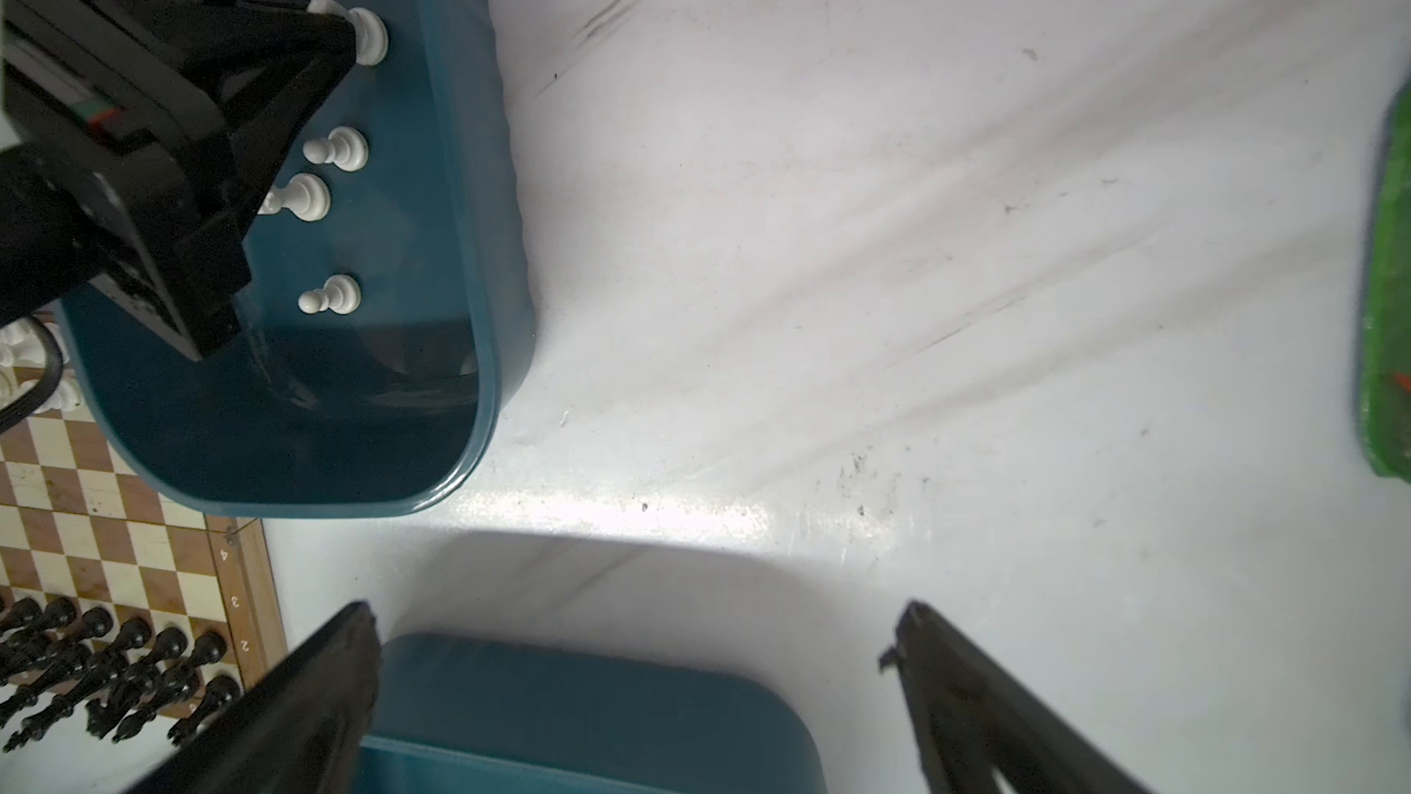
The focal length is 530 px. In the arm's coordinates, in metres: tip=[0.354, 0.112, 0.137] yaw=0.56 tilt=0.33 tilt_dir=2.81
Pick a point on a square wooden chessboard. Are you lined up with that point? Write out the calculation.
Square wooden chessboard: pixel (37, 518)
Going straight down, the gripper lands at: (692, 397)
Error right in the picture: about -0.355 m
Error up in the picture: about -0.086 m
Picture right, in the arm's axes = (cos(yaw), sin(yaw)) = (cos(0.56), sin(0.56)) = (0.847, 0.531)
Picture up, in the arm's axes = (-sin(yaw), cos(yaw)) = (-0.531, 0.847)
Move = error right * picture right + error up * picture up = -0.355 * (0.847, 0.531) + (-0.086) * (-0.531, 0.847) = (-0.255, -0.261) m
Target = tip + move = (0.354, 0.112) + (-0.255, -0.261) = (0.099, -0.149) m
Distance to move = sqrt((-0.255)^2 + (-0.261)^2) = 0.365 m
Lined up (within 0.02 m)? 0.365 >= 0.02, so no
